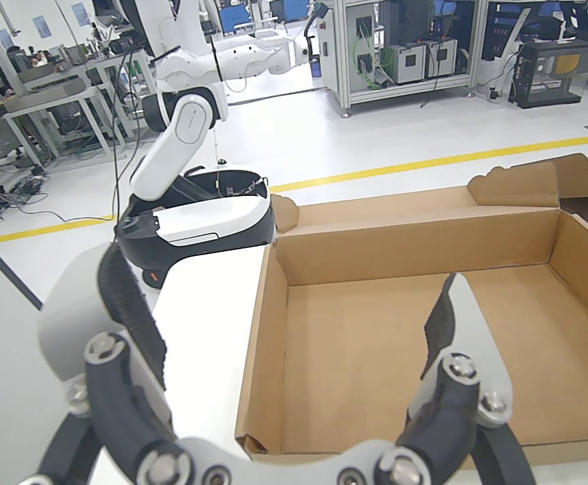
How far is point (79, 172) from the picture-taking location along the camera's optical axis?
3022 mm

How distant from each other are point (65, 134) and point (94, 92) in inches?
46.64

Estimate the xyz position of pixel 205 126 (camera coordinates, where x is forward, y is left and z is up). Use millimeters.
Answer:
(1252, 348, 452)

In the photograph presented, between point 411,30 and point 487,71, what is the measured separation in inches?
30.99

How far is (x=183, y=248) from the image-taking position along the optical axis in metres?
1.327

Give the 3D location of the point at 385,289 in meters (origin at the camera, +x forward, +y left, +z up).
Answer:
(0.366, -0.104, -0.054)

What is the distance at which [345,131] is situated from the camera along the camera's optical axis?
2.698 meters

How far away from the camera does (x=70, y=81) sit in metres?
2.989

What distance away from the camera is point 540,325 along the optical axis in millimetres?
296

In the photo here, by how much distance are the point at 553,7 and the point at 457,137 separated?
1751 millimetres

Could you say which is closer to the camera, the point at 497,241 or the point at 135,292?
the point at 135,292

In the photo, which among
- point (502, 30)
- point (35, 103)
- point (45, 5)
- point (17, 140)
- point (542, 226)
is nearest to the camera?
point (542, 226)

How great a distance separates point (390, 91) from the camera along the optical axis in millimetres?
2882

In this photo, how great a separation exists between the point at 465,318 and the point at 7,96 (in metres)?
4.514

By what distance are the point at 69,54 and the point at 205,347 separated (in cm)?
431.3

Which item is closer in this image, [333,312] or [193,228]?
[333,312]

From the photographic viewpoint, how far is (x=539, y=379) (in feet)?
0.840

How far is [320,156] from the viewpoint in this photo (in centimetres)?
242.0

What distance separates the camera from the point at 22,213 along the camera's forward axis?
8.409 ft

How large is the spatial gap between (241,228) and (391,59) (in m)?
2.382

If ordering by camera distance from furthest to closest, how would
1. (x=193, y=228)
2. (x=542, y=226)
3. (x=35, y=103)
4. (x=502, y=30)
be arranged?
(x=35, y=103) > (x=502, y=30) > (x=193, y=228) > (x=542, y=226)

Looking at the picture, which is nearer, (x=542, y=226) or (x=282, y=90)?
(x=542, y=226)

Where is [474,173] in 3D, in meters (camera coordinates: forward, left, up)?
(1.917, -1.070, 0.409)
